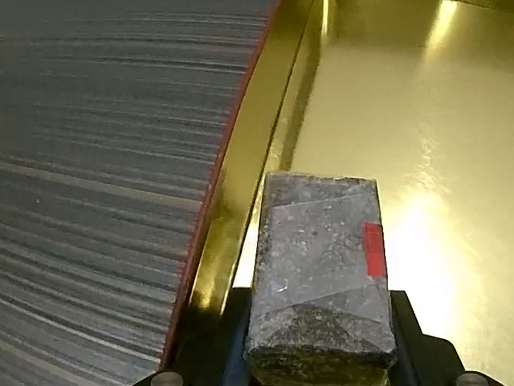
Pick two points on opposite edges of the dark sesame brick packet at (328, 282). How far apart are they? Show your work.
True size: about 3.2 cm
Edge pixels: (254, 276), (387, 288)
Size in pixels = sqrt((387 - 254)^2 + (288 - 276)^2) = 134 px
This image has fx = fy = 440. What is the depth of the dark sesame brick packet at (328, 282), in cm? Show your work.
Distance = focal length * true size / size in pixels = 440 * 3.2 / 134 = 10.5 cm
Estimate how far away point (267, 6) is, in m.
0.200
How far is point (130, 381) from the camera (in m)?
0.133
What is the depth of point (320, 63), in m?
0.178
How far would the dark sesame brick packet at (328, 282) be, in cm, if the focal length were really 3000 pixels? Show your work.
Distance = focal length * true size / size in pixels = 3000 * 3.2 / 134 = 71.6 cm
